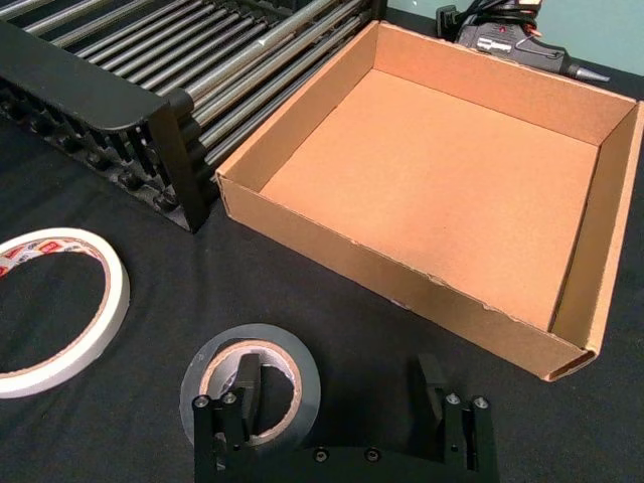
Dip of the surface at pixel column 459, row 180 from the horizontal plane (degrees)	0
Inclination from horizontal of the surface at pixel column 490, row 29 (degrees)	47
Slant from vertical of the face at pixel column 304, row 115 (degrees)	0
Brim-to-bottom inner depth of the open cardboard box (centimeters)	3.9
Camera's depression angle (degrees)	54
